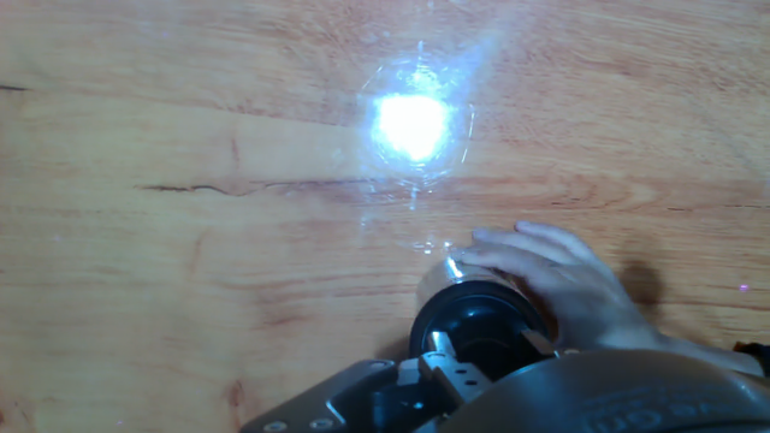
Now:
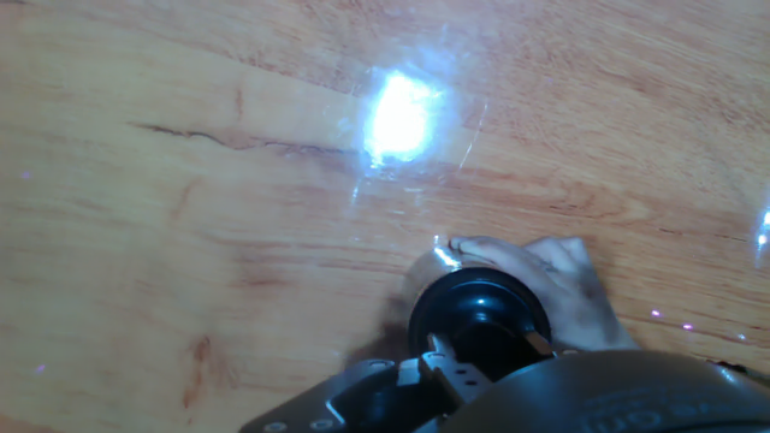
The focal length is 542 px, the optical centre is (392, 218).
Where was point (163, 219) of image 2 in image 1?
[180, 274]
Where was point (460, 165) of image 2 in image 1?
[456, 176]
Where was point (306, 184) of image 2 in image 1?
[310, 219]
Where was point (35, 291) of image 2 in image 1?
[72, 360]
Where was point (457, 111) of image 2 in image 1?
[446, 124]
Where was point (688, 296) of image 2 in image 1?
[709, 271]
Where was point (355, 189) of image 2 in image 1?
[358, 216]
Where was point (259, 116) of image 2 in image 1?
[255, 160]
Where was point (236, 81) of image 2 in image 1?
[228, 131]
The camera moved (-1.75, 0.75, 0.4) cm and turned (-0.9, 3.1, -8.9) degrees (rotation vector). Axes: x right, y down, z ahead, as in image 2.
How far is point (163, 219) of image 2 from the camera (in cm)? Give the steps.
Same point in image 1: (180, 274)
Lens distortion: small
Corrected for the turn = (180, 274) rotated by (0.9, -3.1, 8.9) degrees = (140, 230)
Disparity in x = 140 - 163 = -23 px
Pixels from centre = 140 - 392 = -252 px
Depth = (focal length × move right - pixels from centre × move ahead) / disparity = (542 × (-1.75) - (-252) × 0.4) / (-23) = (-948.5 - (-100.8)) / (-23) = -847.7 / (-23) = 36.9 cm
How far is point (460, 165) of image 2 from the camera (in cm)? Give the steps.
Same point in image 1: (456, 176)
Lens distortion: small
Corrected for the turn = (456, 176) rotated by (0.9, -3.1, 8.9) degrees = (433, 176)
Disparity in x = 433 - 460 = -27 px
Pixels from centre = 433 - 392 = 41 px
Depth = (focal length × move right - pixels from centre × move ahead) / disparity = (542 × (-1.75) - 41 × 0.4) / (-27) = (-948.5 - 16.4) / (-27) = -964.9 / (-27) = 35.7 cm
